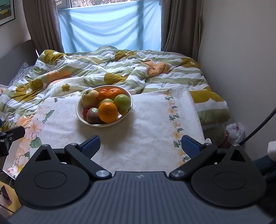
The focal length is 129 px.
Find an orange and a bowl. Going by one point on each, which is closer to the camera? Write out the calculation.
Orange: pixel (107, 112), depth: about 34.0 cm
Bowl: pixel (79, 110), depth: about 40.6 cm
Depths: 34.0 < 40.6
Answer: orange
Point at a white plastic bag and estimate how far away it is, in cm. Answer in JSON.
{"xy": [235, 131], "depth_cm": 64.5}
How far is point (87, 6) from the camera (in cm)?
110.0
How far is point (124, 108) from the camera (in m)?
0.38
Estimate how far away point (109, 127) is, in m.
0.39
